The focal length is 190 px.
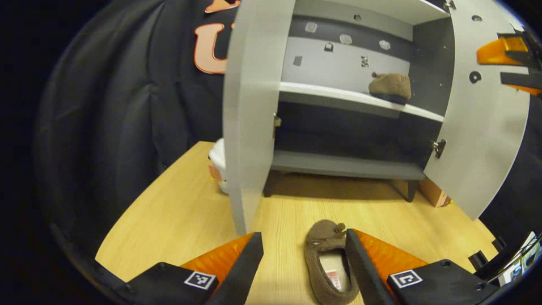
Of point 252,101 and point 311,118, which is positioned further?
point 311,118

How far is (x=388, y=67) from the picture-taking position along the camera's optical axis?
57.7 centimetres

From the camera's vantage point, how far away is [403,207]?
1.534 feet

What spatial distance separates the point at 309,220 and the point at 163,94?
105.6 cm

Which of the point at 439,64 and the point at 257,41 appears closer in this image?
the point at 257,41

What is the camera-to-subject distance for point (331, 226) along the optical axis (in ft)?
1.17

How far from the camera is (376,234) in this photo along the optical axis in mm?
382

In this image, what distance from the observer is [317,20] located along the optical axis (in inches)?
21.03

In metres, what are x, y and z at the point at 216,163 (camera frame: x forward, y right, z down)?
(0.489, -0.153, 0.034)

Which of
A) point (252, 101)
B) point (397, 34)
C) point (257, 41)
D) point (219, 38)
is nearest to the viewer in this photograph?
point (257, 41)

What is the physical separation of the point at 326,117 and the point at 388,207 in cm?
47.6

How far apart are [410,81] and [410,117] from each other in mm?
183

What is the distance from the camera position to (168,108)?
939 millimetres

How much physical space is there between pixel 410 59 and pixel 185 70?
115.1 cm

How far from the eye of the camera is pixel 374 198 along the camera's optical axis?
529 mm

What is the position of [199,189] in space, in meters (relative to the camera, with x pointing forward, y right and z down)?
(0.556, -0.238, 0.135)

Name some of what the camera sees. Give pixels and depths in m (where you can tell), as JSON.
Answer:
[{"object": "brown fuzzy shoe", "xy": [330, 272]}, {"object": "cardboard box", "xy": [435, 194], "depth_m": 0.442}, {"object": "white round pot", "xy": [217, 164], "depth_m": 0.488}]

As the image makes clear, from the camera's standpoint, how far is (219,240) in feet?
1.24
